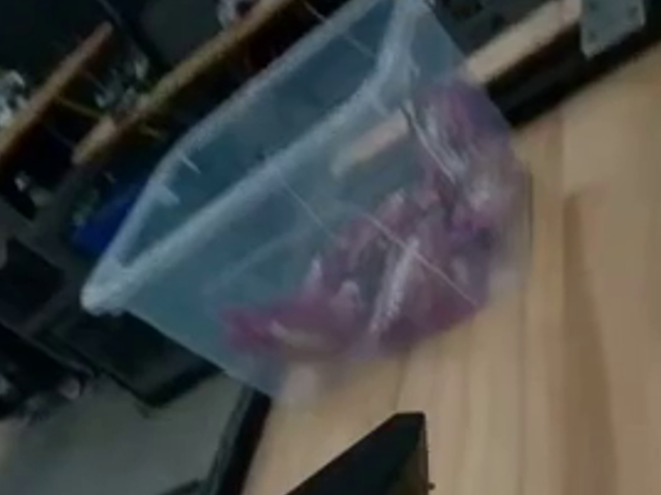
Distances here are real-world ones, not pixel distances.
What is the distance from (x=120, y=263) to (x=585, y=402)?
308mm

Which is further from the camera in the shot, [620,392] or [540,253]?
[540,253]

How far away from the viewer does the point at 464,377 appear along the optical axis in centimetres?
43.8

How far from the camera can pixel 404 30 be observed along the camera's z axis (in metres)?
0.425

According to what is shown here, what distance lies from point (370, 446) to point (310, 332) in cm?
41.9

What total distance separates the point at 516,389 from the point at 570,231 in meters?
0.111

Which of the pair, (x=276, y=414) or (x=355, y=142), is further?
(x=276, y=414)

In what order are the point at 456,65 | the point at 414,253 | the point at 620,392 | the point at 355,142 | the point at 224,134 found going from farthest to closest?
the point at 224,134 > the point at 456,65 > the point at 414,253 > the point at 355,142 > the point at 620,392

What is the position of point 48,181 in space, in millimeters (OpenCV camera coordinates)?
(-1208, -278, 3836)

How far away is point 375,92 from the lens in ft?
1.273

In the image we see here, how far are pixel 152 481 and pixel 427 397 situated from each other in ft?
8.233

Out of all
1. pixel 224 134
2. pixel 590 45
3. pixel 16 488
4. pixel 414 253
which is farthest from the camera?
pixel 16 488

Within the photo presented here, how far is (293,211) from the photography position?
44.0 centimetres

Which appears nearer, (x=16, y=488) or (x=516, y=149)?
(x=516, y=149)

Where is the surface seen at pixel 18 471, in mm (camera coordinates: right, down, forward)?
(-1393, 1029, 3889)

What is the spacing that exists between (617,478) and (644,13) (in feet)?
1.128

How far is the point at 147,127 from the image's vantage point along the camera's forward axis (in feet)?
10.824

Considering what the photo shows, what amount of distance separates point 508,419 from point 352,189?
0.470 feet

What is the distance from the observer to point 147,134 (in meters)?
3.367

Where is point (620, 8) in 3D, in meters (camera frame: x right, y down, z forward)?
(0.205, -0.170, 0.552)

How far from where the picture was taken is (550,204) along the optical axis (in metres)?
0.492

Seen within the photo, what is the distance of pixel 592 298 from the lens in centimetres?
40.0

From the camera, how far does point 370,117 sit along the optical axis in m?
0.392
